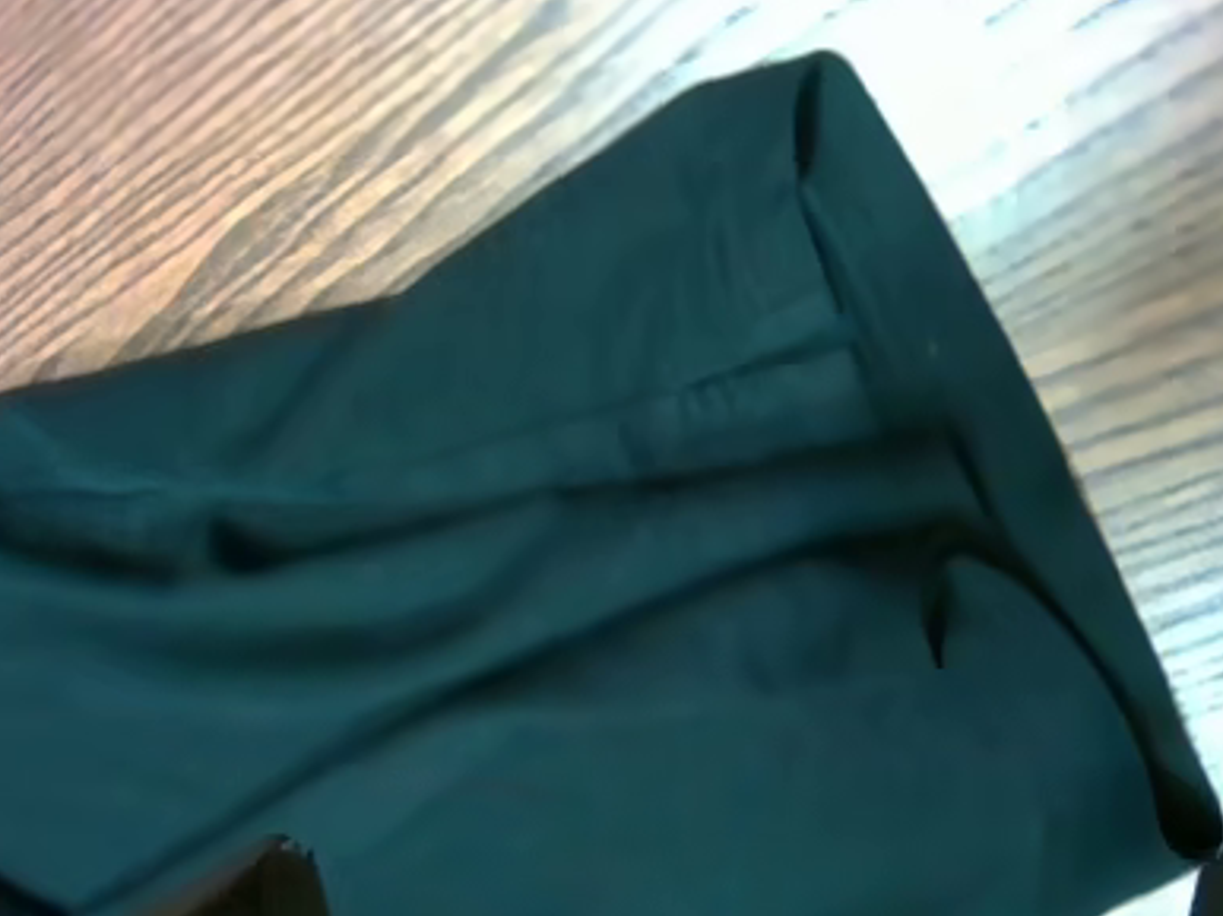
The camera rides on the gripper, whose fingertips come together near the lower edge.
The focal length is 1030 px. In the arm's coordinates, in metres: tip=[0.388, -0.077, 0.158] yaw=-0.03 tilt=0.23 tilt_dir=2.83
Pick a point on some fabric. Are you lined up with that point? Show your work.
Fabric: at (556, 581)
Going straight down, the gripper lands at: (910, 428)
Offset right in the image ≈ -0.092 m
Offset up in the image ≈ -0.049 m
Image right, in the arm's axes = (cos(yaw), sin(yaw)) = (cos(-0.03), sin(-0.03)) = (1.000, -0.030)
Image up, in the arm's axes = (-sin(yaw), cos(yaw)) = (0.030, 1.000)
Move = offset right × image right + offset up × image up = -0.092 × (1.000, -0.030) + (-0.049) × (0.030, 1.000) = (-0.093, -0.046) m
New position = tip + move = (0.388, -0.077) + (-0.093, -0.046) = (0.295, -0.123) m
Length of the move = √((-0.093)² + (-0.046)²) = 0.104 m
Lined up (within 0.02 m)? 0.104 ≥ 0.02, so no
